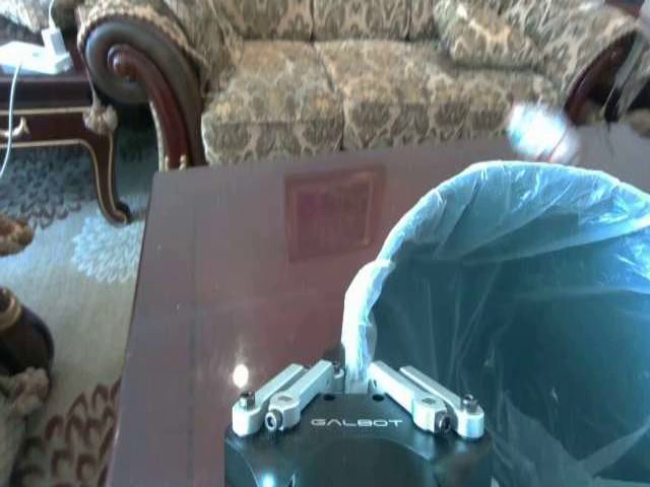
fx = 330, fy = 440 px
(1) distance from camera to the point at x=213, y=467 in mm? Leave out the unit.
Solution: 416
(2) what is distance between the point at x=34, y=24 and the point at x=540, y=21
In mm, please. Leave out the unit.
Solution: 2205
(3) Which is the far one, the point at x=148, y=374 or the point at x=34, y=24?
Solution: point at x=34, y=24
(4) Figure out the depth difference between the point at x=626, y=129 and the closer point at x=342, y=197
In mm, please. Leave out the unit.
Solution: 358
